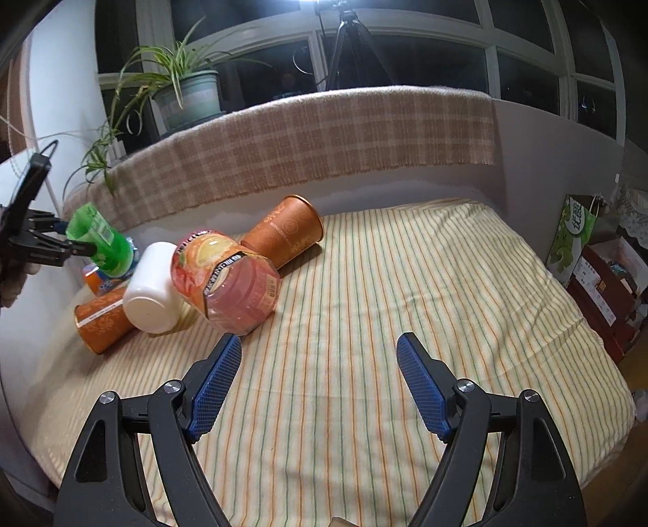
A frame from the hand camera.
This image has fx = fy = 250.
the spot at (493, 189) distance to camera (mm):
377
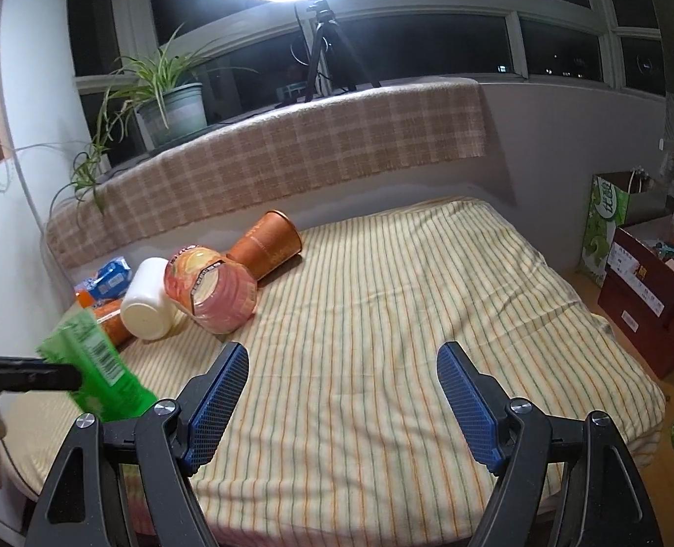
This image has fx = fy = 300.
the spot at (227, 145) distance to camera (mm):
412
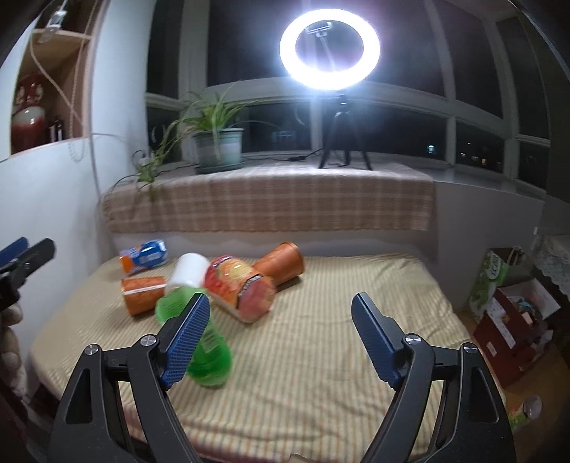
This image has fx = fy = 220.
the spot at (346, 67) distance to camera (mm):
406
